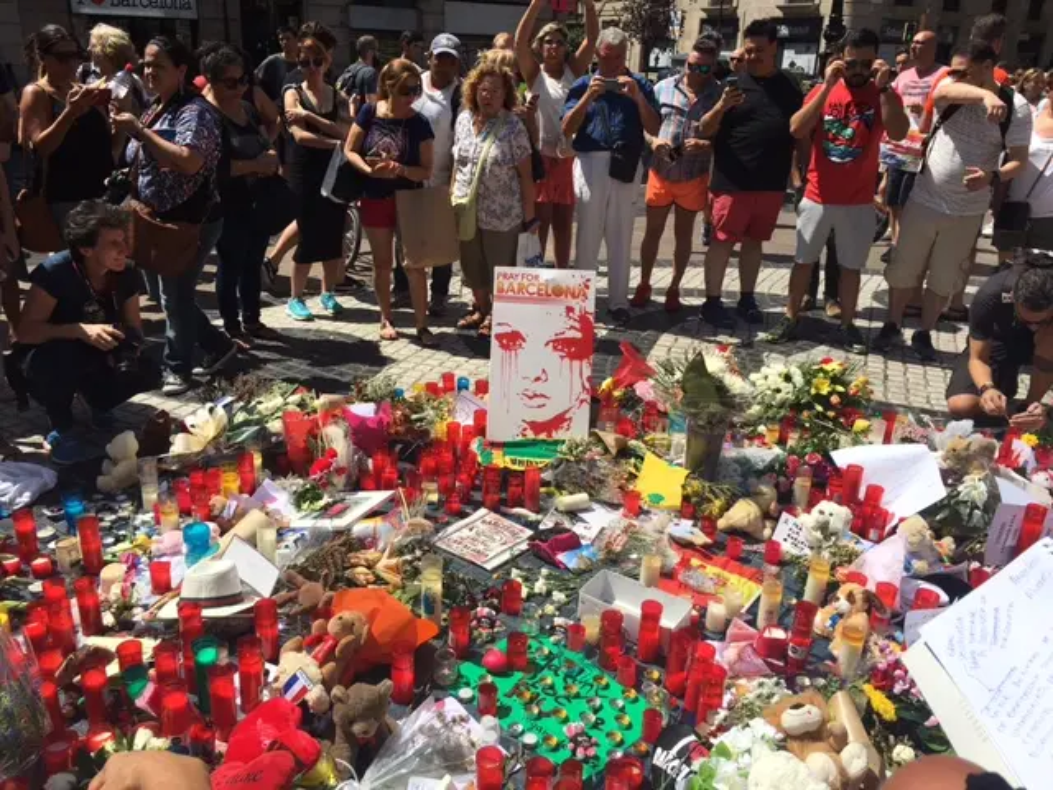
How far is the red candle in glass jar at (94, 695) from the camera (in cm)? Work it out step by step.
Edges: (91, 669), (101, 727)
True span: about 17.3 cm
Span in pixels = sqrt((101 - 91)^2 + (727 - 669)^2) = 59 px
Focal length: about 820 px
Depth = focal length * true span / span in pixels = 820 * 17.3 / 59 = 240.4 cm
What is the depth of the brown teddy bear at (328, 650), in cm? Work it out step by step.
Edges: (280, 650), (360, 650)
True span: about 25.0 cm
Span in pixels = 360 - 280 = 80 px
Depth = focal length * true span / span in pixels = 820 * 25.0 / 80 = 256.2 cm
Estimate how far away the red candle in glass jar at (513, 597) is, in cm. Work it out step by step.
Edges: (514, 579), (509, 615)
True span: about 13.7 cm
Span in pixels = sqrt((514 - 509)^2 + (615 - 579)^2) = 36 px
Depth = focal length * true span / span in pixels = 820 * 13.7 / 36 = 312.1 cm
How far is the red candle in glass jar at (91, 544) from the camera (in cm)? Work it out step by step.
Edges: (86, 514), (95, 576)
True span: about 24.1 cm
Span in pixels = sqrt((95 - 86)^2 + (576 - 514)^2) = 63 px
Depth = focal length * true span / span in pixels = 820 * 24.1 / 63 = 313.7 cm
